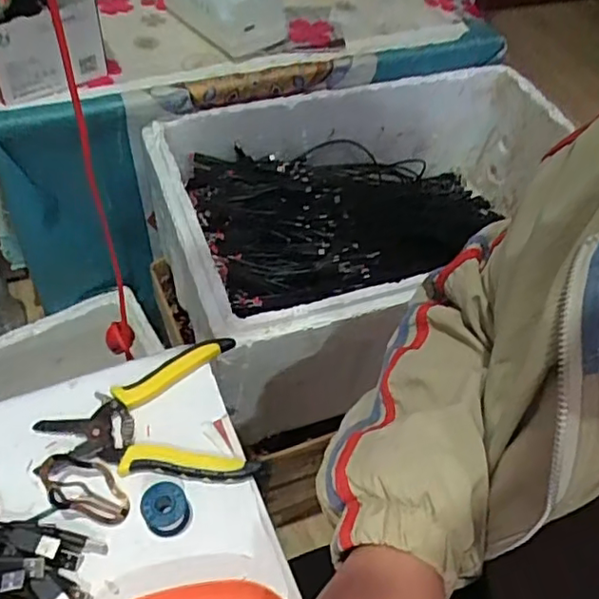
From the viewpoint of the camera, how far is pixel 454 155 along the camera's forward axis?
93.5cm

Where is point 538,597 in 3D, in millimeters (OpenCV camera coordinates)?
(106, 132, 273)

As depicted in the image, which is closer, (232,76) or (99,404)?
(99,404)

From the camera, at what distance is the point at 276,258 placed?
643 millimetres

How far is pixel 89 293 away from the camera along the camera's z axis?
88.2 centimetres

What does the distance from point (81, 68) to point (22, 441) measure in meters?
0.40

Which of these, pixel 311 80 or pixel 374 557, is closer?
pixel 374 557

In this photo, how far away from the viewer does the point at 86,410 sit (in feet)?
1.55

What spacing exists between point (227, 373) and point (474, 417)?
0.932 ft

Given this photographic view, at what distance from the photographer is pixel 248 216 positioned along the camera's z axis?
2.219ft

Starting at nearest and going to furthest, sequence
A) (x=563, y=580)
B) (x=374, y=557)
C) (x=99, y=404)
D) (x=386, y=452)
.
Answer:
(x=563, y=580), (x=374, y=557), (x=386, y=452), (x=99, y=404)

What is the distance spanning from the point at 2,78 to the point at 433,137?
56.1 cm

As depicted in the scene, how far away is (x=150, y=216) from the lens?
866 millimetres

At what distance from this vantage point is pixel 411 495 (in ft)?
1.04

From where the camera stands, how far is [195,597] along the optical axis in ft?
1.25

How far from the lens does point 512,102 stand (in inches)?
34.22

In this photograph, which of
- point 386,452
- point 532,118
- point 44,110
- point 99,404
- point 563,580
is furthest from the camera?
point 532,118

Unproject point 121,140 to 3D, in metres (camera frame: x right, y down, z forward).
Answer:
(-0.209, -0.186, 0.721)

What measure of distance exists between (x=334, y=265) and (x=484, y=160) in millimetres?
429

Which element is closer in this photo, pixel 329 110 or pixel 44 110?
pixel 44 110

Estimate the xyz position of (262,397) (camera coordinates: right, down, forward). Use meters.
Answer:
(-0.039, 0.104, 0.650)

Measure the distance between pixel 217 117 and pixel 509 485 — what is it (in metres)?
0.57

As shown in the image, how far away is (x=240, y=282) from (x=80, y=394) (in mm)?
192
